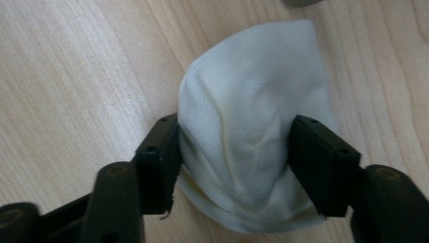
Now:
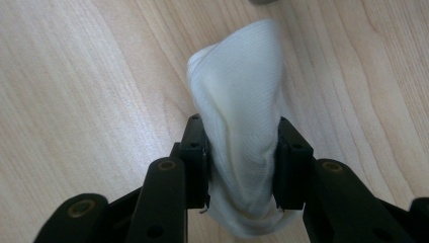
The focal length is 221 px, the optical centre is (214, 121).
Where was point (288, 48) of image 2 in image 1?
[324, 59]
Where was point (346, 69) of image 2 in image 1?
[387, 85]
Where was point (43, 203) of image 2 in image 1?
hidden
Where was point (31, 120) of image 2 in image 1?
[22, 140]
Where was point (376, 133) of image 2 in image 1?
[415, 156]
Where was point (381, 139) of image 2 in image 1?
[420, 163]
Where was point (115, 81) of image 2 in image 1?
[121, 95]
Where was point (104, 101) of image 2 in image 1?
[108, 119]
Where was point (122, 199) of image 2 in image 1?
on the gripper
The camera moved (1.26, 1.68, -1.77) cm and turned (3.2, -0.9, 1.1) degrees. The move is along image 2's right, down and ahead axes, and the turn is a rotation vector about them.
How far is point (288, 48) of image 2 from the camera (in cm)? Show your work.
Match in image 1: (324, 59)
Lens distortion: small
Corrected for the turn = (324, 59) rotated by (-3.2, 0.9, -1.1) degrees = (326, 70)
Disparity in x = 326 - 288 = 38 px
Pixels from centre = 326 - 214 = 112 px
Depth = (focal length * move right - pixels from centre * move ahead) / disparity = (221 * 1.26 - 112 * (-1.77)) / 38 = (278.46 - (-198.24)) / 38 = 476.7 / 38 = 12.5 cm
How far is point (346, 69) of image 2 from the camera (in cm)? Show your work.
Match in image 1: (387, 85)
Lens distortion: small
Corrected for the turn = (387, 85) rotated by (-3.2, 0.9, -1.1) degrees = (391, 94)
Disparity in x = 391 - 346 = 45 px
Pixels from centre = 391 - 214 = 177 px
Depth = (focal length * move right - pixels from centre * move ahead) / disparity = (221 * 1.26 - 177 * (-1.77)) / 45 = (278.46 - (-313.29)) / 45 = 591.75 / 45 = 13.2 cm
